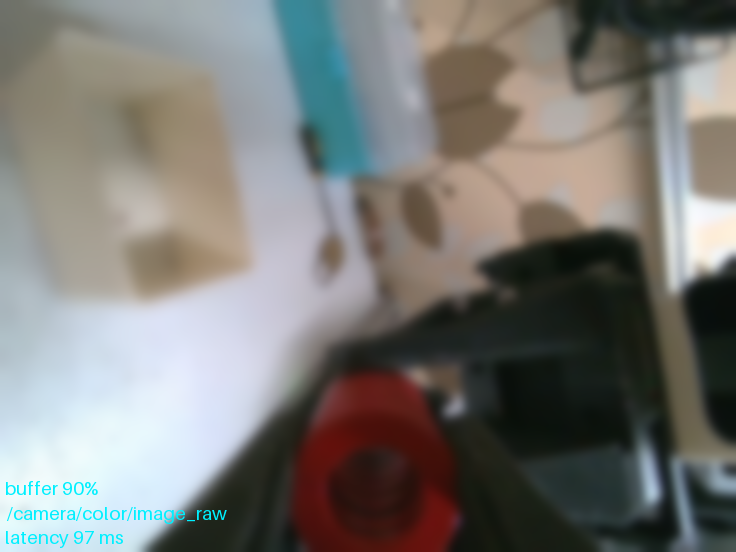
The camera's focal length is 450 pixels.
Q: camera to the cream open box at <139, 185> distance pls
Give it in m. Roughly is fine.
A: Approx. 0.33m.
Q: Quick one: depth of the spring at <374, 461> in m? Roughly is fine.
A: Approx. 0.10m.
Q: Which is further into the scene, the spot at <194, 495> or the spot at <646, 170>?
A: The spot at <646, 170>.
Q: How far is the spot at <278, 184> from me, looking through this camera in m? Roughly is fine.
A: Approx. 0.49m.
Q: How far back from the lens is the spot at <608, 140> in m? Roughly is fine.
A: Approx. 0.56m.
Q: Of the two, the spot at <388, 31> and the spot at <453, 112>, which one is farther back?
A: The spot at <453, 112>.
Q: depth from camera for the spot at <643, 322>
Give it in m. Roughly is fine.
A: Approx. 0.13m.
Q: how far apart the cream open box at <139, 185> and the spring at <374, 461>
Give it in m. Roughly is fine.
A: Approx. 0.31m.
